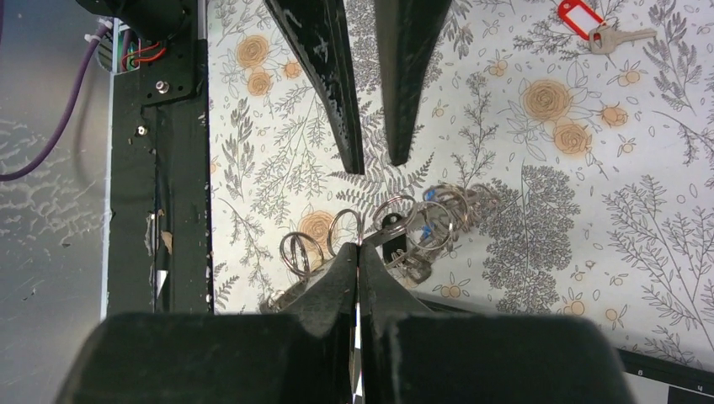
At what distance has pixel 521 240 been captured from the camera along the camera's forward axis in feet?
1.005

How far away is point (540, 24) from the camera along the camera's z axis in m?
0.334

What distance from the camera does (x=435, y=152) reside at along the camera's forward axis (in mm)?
335

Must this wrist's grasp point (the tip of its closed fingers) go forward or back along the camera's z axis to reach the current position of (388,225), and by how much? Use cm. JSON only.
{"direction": "forward", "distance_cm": 17.5}

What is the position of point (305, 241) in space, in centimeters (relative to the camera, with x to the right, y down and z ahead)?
(-5.3, 3.4, 34.7)

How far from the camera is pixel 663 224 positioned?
28.6 cm

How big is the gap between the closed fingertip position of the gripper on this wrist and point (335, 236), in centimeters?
19.4

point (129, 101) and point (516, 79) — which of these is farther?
point (129, 101)

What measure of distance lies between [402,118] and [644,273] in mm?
276

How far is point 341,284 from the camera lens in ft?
0.322

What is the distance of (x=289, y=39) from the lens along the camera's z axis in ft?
0.320

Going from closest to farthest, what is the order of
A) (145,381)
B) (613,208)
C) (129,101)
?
(145,381), (613,208), (129,101)

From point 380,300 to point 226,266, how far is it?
30.8 centimetres

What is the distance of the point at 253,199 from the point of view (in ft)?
1.203

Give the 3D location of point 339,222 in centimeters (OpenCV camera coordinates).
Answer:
(-2.0, 1.5, 34.3)

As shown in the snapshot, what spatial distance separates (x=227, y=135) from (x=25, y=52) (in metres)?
0.334

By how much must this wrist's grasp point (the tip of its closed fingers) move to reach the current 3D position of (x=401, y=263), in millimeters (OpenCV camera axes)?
(37, 32, 171)

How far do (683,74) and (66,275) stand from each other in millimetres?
630

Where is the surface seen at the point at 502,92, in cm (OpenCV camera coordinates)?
(12.9, -10.4, 33.1)

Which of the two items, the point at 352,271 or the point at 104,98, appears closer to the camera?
the point at 352,271

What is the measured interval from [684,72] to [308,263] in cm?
36.2

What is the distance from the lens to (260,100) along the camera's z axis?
0.384m

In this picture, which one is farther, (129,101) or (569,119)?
(129,101)

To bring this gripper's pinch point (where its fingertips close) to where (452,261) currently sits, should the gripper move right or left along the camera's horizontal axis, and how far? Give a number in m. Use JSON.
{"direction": "right", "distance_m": 0.081}

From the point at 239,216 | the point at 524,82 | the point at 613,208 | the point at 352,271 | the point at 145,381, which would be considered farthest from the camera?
the point at 239,216

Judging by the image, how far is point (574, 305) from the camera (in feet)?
0.950

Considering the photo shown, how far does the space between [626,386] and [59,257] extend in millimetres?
520
